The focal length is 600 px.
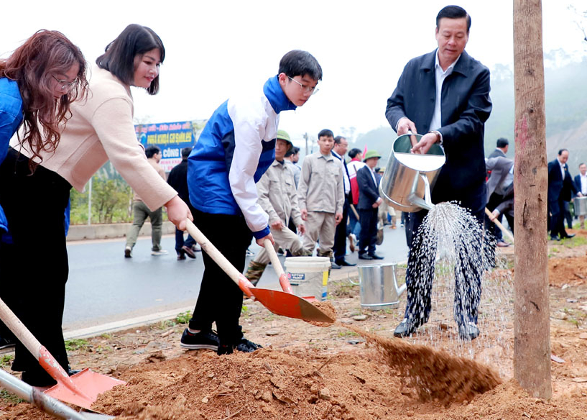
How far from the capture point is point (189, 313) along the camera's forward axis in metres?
5.17

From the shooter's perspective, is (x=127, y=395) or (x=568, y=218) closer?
(x=127, y=395)

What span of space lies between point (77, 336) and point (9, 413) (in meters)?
1.67

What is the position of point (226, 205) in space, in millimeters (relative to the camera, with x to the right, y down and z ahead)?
(-391, -30, 3567)

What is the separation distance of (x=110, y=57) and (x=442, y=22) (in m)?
2.04

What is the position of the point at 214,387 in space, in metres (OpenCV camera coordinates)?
(-0.32, 0.72, 2.51)

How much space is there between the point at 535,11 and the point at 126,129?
1931mm

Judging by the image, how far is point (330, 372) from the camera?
2.97 m

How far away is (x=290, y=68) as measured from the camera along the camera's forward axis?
3.39 metres

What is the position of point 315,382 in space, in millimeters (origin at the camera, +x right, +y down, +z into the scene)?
(100, 754, 2694)

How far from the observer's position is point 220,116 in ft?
11.6

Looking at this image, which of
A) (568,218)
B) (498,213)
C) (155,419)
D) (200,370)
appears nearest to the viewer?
(155,419)

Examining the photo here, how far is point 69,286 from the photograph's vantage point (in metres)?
7.36

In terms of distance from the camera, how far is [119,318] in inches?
218

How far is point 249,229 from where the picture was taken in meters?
3.72

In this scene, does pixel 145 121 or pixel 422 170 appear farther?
pixel 145 121

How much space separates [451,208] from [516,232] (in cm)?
131

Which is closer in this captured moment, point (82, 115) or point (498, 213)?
point (82, 115)

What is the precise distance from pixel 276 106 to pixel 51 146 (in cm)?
123

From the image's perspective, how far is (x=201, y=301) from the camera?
3775mm

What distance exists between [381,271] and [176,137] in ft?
63.9

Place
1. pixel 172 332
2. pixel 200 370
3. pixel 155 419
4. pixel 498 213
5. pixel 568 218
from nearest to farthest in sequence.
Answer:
pixel 155 419
pixel 200 370
pixel 172 332
pixel 498 213
pixel 568 218

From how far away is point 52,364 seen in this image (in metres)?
2.56
